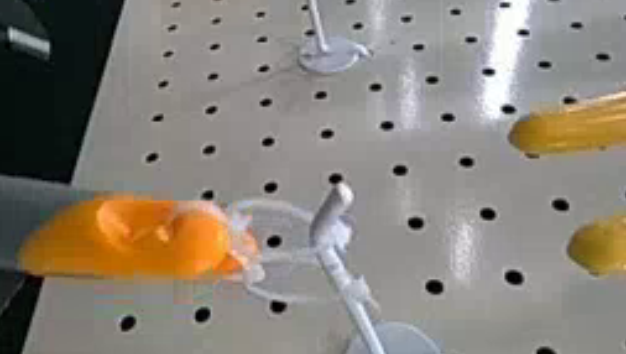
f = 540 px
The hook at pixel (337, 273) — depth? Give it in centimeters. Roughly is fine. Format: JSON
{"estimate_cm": 13}
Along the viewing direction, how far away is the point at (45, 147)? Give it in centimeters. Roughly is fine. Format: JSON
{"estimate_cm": 33}
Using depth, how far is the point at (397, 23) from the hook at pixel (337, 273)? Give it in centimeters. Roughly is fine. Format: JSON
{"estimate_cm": 23}
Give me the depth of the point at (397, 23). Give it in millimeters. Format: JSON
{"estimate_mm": 321}
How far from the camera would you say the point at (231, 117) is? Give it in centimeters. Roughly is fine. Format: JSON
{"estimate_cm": 28}
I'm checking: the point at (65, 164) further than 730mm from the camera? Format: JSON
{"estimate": false}
